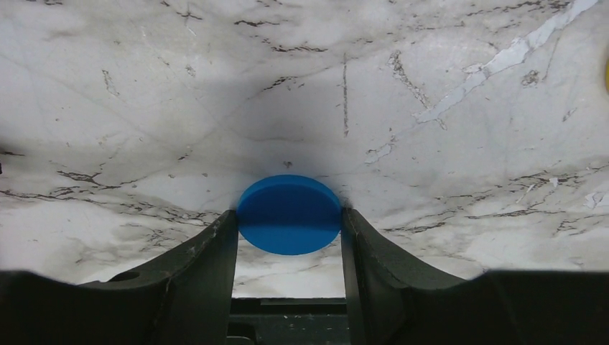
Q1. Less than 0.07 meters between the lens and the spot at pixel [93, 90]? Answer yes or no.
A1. no

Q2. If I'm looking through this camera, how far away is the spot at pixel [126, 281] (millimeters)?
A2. 66 millimeters from the camera.

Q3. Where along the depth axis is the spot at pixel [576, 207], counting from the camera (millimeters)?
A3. I'd estimate 149 millimeters.

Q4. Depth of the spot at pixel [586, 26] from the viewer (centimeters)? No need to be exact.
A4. I'd say 10 centimeters.

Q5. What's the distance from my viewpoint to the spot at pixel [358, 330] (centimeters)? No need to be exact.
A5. The spot at pixel [358, 330] sits about 9 centimeters away.

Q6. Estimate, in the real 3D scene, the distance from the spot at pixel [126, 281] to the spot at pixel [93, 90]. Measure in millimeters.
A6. Best guess: 78 millimeters.

